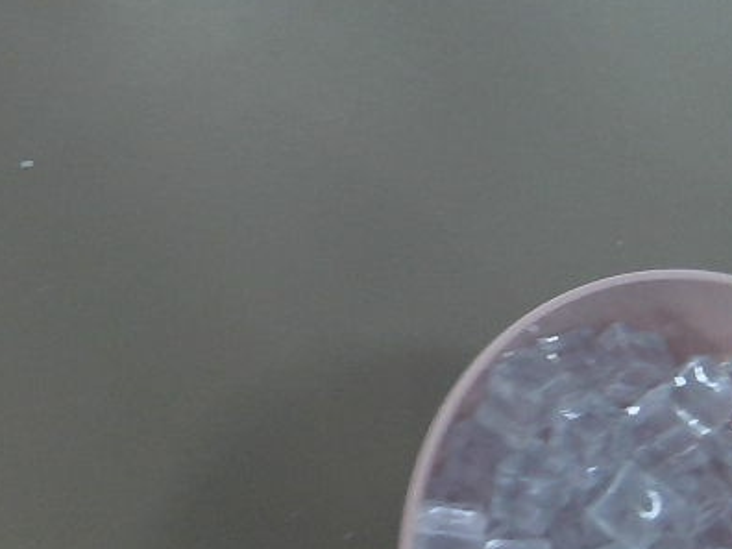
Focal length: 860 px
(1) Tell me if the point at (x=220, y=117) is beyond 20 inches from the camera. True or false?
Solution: False
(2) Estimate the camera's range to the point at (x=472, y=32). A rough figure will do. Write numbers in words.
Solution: Seventeen inches
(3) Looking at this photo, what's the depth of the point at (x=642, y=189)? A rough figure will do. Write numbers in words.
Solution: Seventeen inches
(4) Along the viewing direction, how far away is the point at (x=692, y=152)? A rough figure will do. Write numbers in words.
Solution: Seventeen inches
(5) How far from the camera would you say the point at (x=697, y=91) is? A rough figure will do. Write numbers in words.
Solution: Eighteen inches
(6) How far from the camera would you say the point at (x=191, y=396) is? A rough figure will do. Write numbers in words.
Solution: Fourteen inches
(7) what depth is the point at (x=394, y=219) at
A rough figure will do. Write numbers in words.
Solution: Sixteen inches
